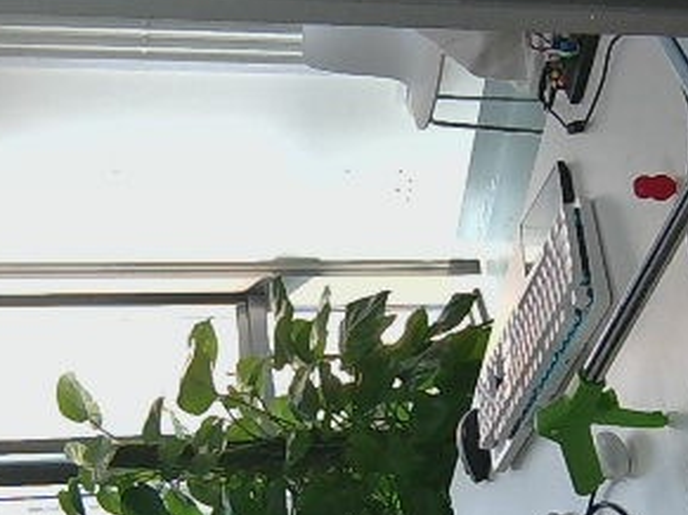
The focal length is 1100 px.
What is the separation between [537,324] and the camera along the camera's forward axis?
3.977 feet

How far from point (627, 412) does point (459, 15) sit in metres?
0.632

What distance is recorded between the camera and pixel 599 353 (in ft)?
2.873

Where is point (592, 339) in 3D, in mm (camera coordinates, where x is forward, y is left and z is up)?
(1141, -261, -85)

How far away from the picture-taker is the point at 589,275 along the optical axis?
3.567ft

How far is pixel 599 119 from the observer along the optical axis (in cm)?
111.0

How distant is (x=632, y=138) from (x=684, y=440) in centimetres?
29.0

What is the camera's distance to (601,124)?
110.2cm

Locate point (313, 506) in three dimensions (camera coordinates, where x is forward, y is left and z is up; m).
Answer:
(3.038, 0.087, -0.698)

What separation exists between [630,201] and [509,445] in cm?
44.4

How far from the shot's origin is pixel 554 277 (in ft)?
3.813

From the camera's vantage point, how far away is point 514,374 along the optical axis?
129.6cm

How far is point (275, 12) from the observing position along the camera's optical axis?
14.58 inches

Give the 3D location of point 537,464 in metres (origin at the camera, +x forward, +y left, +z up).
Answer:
(1.306, -0.235, -0.250)

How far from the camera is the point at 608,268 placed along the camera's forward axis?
108.2 cm

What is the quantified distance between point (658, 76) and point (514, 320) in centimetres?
41.6
